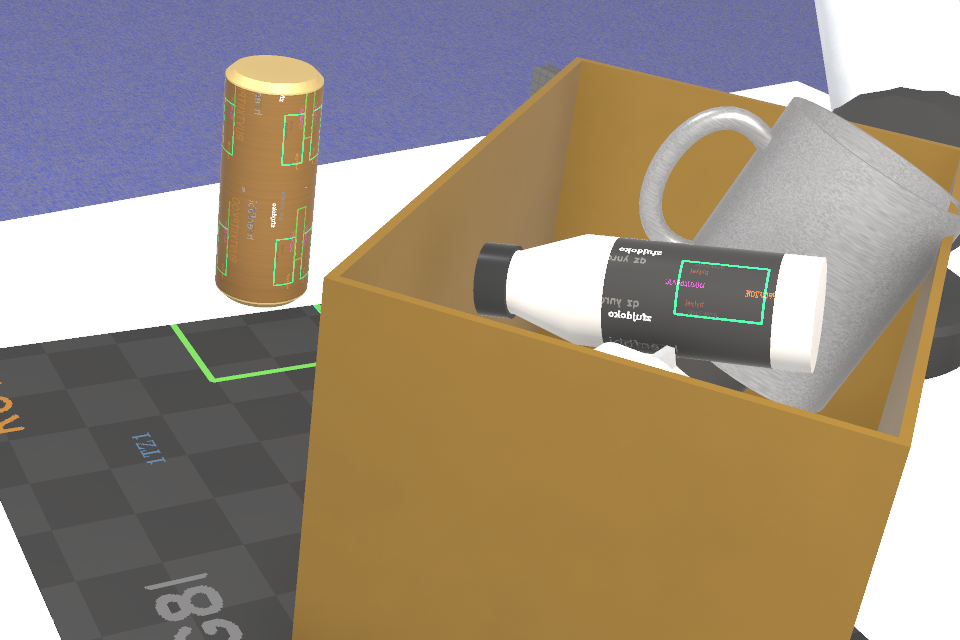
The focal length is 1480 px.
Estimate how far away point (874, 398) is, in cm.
77.4
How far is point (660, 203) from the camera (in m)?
0.641
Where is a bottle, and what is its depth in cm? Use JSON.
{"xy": [662, 297], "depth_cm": 55.8}
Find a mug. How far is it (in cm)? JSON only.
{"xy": [817, 218], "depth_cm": 59.9}
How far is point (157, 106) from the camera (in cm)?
295.0
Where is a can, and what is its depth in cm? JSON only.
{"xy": [267, 179], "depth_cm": 79.7}
